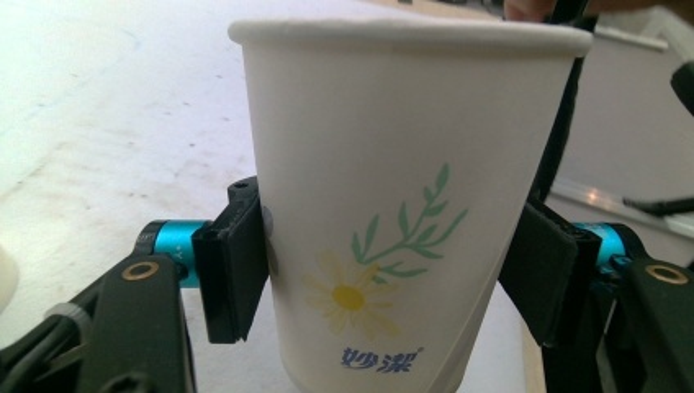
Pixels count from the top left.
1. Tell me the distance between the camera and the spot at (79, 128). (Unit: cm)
21.8 centimeters
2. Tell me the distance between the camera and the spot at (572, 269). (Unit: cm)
6.9 centimeters
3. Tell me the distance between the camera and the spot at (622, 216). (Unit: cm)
107.5 centimeters
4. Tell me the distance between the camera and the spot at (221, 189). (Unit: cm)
19.9 centimeters
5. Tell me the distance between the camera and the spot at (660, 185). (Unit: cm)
117.9 centimeters
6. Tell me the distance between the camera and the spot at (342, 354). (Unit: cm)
8.0 centimeters
